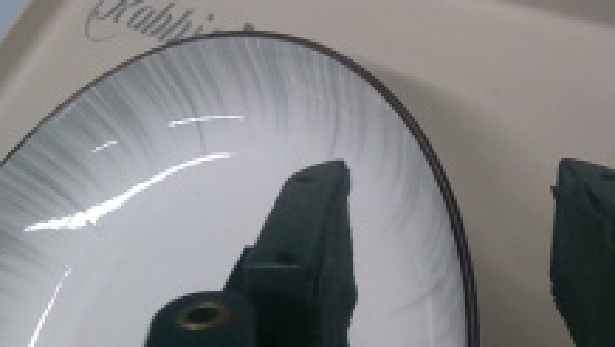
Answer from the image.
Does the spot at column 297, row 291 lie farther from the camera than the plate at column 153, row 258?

no

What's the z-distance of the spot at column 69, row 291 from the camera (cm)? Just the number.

21.1

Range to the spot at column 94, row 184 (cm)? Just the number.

21.0

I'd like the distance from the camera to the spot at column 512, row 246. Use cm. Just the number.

13.8

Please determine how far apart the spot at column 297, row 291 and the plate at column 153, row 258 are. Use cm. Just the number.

13.6

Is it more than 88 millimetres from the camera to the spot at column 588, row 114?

yes

